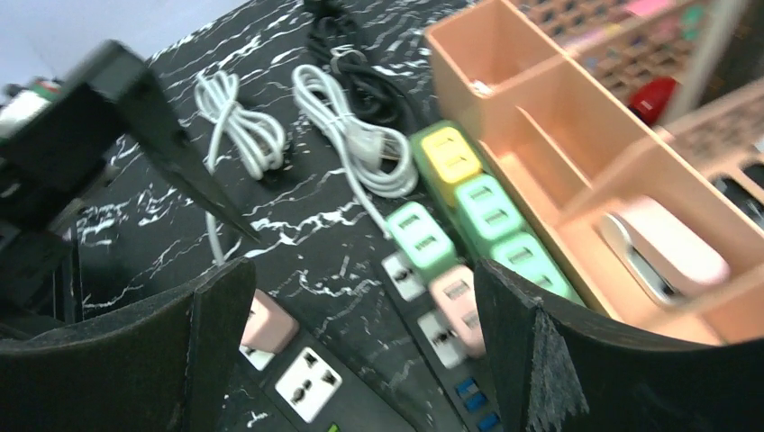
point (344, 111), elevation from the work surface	2.1cm
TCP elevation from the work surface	14.8cm
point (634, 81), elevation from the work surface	3.2cm
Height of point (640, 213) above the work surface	5.8cm
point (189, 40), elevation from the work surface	0.0cm
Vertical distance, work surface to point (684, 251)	6.5cm
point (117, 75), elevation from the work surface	20.2cm
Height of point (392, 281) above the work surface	3.0cm
